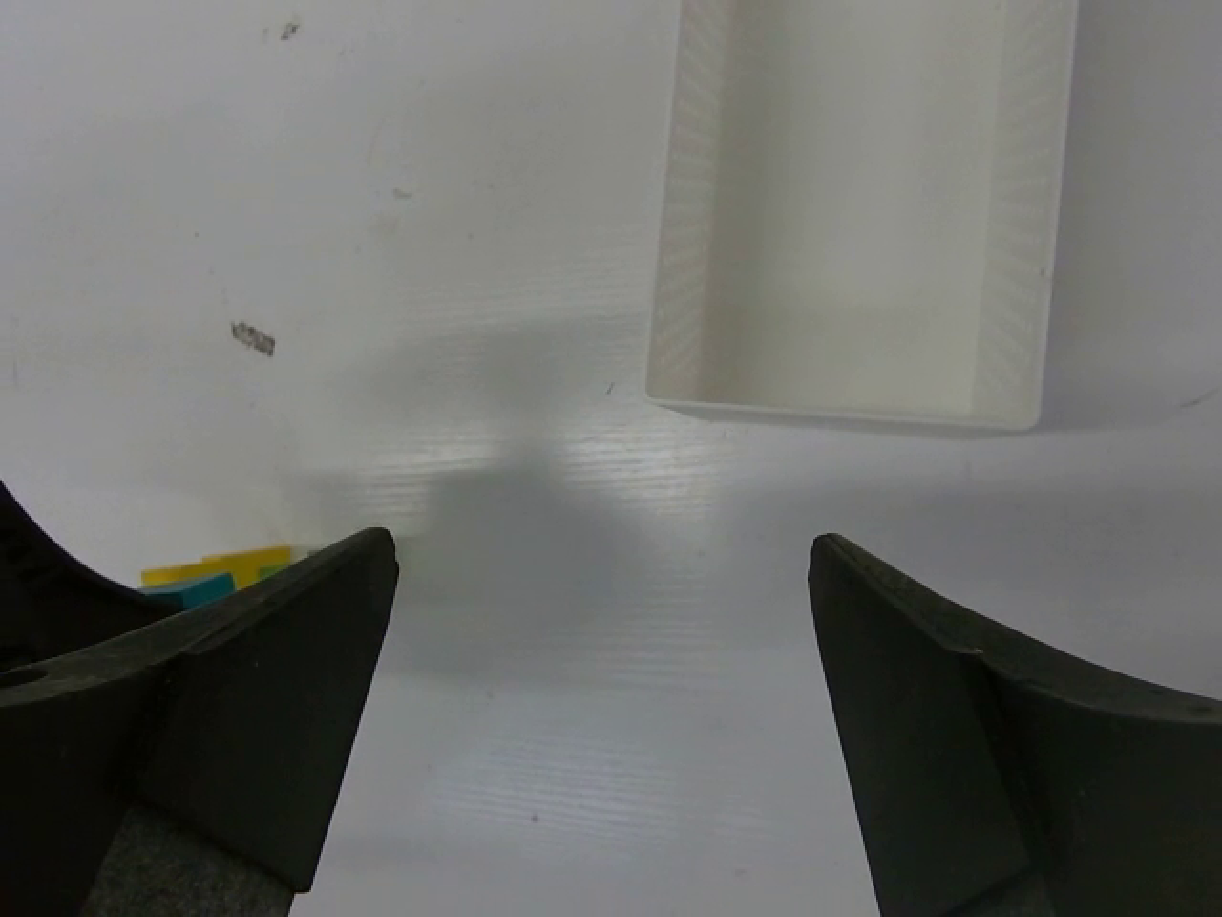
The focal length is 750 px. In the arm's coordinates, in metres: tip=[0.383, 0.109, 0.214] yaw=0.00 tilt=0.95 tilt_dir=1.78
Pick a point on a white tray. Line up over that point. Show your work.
White tray: pixel (863, 180)
Where the gripper would land: (741, 515)
Offset right in the picture ≈ 0.055 m
Offset up in the picture ≈ 0.145 m
Picture right, in the arm's axes = (cos(yaw), sin(yaw)) = (cos(0.00), sin(0.00)) = (1.000, 0.000)
Picture up, in the arm's axes = (-sin(yaw), cos(yaw)) = (0.000, 1.000)
Move = offset right × picture right + offset up × picture up = 0.055 × (1.000, 0.000) + 0.145 × (0.000, 1.000) = (0.055, 0.145) m
Target = tip + move = (0.383, 0.109) + (0.055, 0.145) = (0.438, 0.254) m
Distance to move = √(0.055² + 0.145²) = 0.155 m
Lined up to begin with (within 0.02 m)? 0.155 ≥ 0.02, so no
